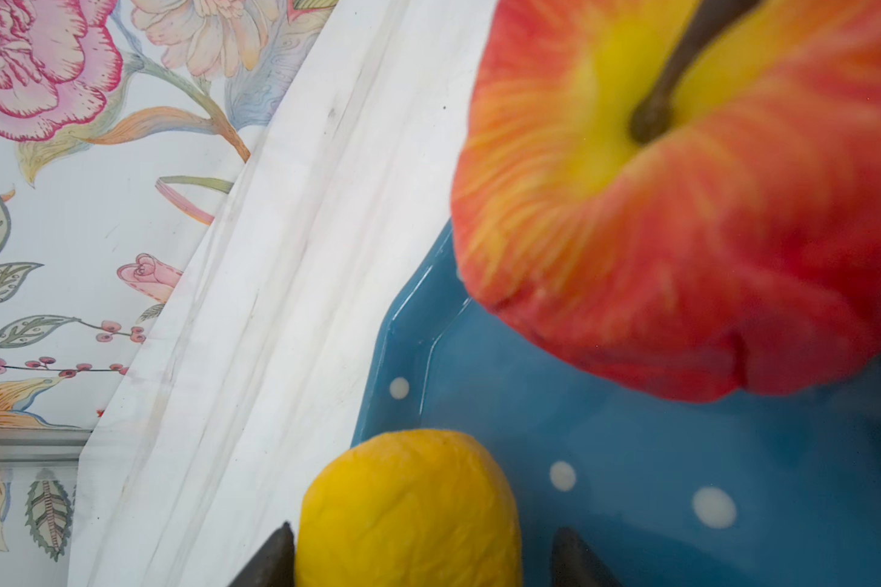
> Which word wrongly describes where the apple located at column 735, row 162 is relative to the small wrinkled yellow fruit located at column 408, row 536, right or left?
Left
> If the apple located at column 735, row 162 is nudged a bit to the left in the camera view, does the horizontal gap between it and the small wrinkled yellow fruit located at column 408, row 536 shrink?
Yes
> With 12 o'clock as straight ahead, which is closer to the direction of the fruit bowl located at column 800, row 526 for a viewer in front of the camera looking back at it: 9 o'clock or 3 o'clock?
9 o'clock
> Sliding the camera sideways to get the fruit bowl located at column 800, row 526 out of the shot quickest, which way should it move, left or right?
Left
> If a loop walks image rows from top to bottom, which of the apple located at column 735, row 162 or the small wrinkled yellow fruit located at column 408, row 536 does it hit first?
The apple
